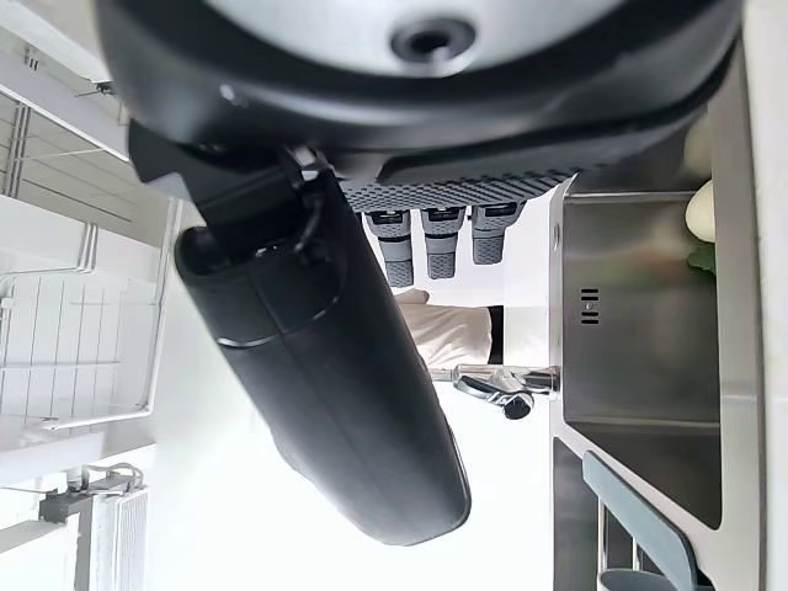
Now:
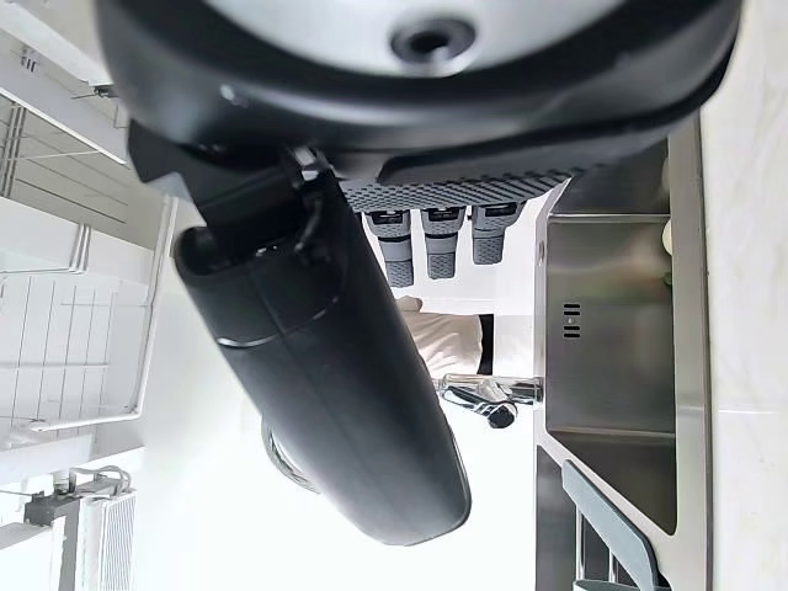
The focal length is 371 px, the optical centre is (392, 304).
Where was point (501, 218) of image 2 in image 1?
on the gripper
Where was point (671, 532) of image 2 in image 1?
[715, 526]
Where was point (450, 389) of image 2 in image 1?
[463, 379]
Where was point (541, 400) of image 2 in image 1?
[558, 390]
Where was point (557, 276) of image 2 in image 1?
[573, 260]
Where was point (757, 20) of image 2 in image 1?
out of view
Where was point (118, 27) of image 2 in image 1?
on the gripper
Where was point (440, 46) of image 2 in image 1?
on the gripper
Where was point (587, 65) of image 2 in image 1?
on the gripper
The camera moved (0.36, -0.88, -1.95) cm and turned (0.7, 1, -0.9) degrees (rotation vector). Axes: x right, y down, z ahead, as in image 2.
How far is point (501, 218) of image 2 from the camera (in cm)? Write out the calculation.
Same point in image 1: it moves with the camera, so can't triangulate
Depth ≈ 14.0 cm
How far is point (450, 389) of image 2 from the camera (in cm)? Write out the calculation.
Same point in image 1: (463, 379)
Lens distortion: small
Corrected for the turn = (463, 379) rotated by (-0.7, -1, 0.9) degrees = (455, 385)
Disparity in x = 455 - 450 = 5 px, too small to triangulate
Depth ≈ 58.3 cm
